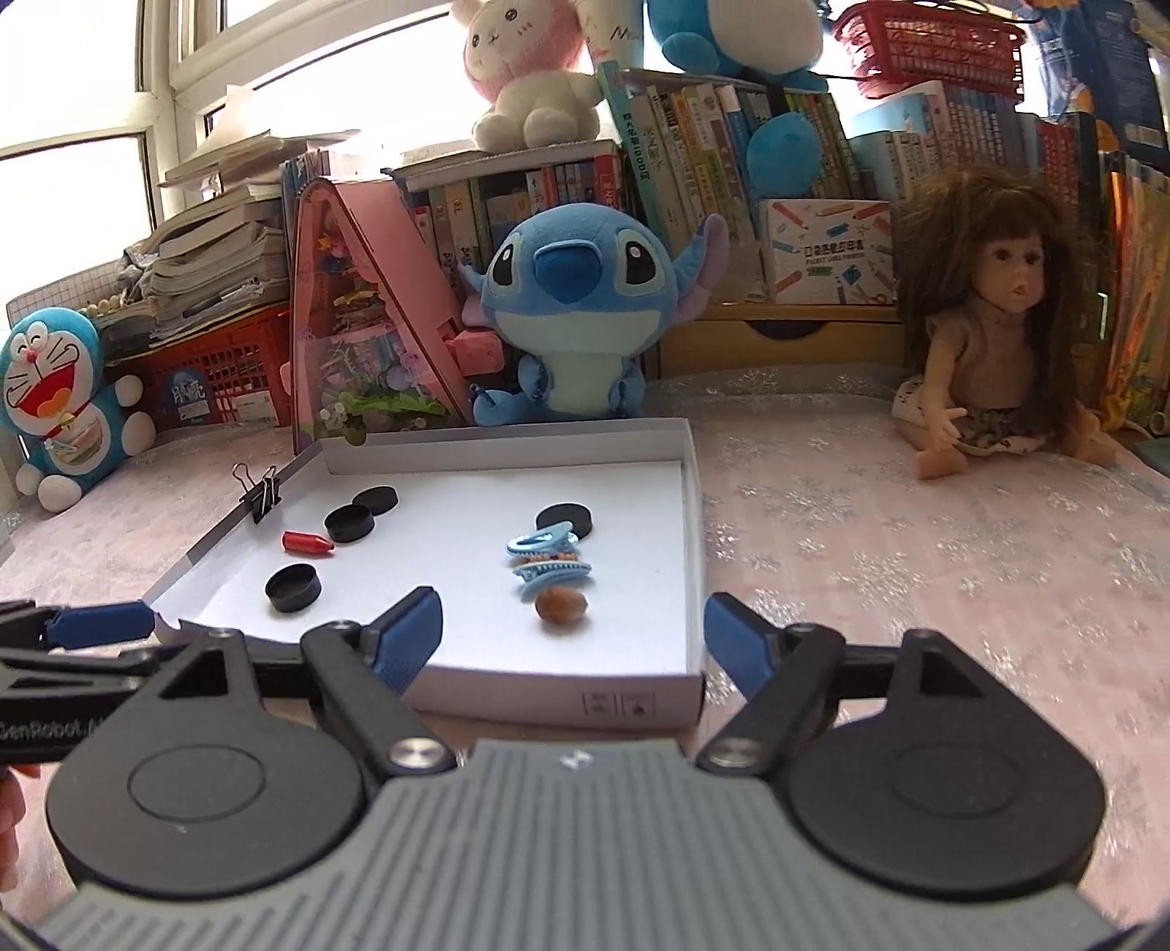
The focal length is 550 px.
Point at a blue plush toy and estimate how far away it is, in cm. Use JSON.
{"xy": [578, 308], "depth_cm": 36.6}
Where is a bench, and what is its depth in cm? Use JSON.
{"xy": [877, 543], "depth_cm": 27.7}
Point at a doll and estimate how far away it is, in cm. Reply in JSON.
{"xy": [1002, 329], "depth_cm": 31.7}
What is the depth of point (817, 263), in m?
0.43
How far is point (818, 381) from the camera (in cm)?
44.1
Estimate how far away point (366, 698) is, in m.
0.07
